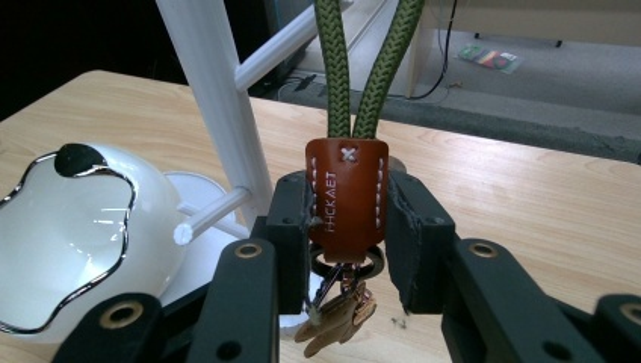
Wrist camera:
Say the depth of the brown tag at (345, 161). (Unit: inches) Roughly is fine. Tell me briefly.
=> The camera sees the brown tag at (345, 161) at a depth of 3 in.
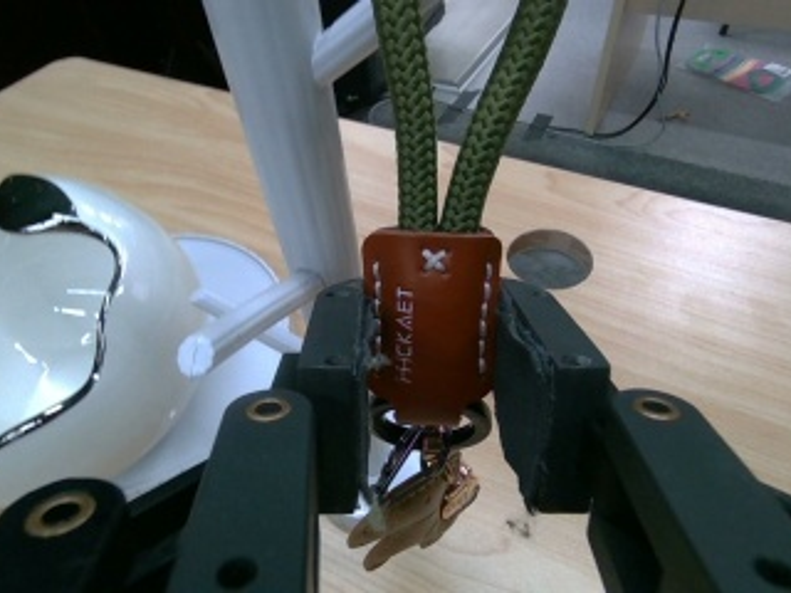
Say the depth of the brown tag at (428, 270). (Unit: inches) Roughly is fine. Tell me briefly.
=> The camera sees the brown tag at (428, 270) at a depth of 3 in.
